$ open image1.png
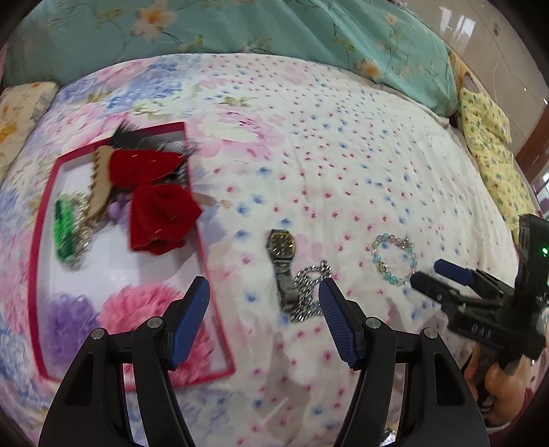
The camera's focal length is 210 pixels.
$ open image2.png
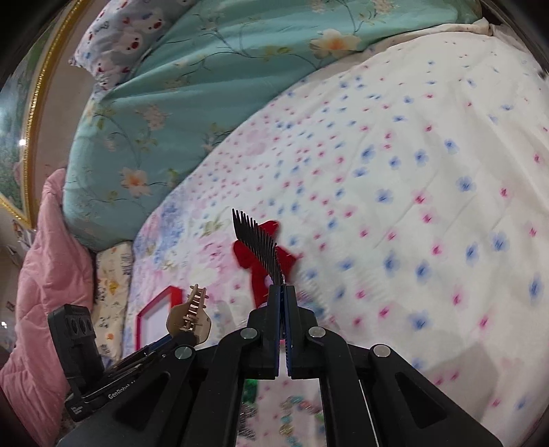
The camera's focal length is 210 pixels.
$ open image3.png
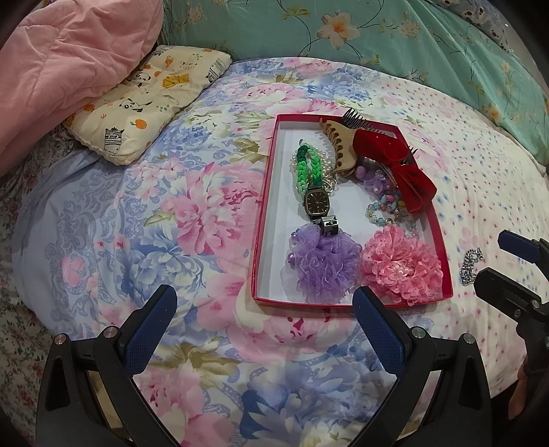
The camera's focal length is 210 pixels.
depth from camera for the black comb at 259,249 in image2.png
17.2 cm from the camera.
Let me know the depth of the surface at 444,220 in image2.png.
Around 12.4 cm.
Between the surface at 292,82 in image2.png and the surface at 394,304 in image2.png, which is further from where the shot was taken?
The more distant is the surface at 292,82 in image2.png.
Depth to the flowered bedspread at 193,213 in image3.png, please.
Roughly 25.6 cm.
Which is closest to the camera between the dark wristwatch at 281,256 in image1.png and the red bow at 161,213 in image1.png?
Pretty sure it's the red bow.
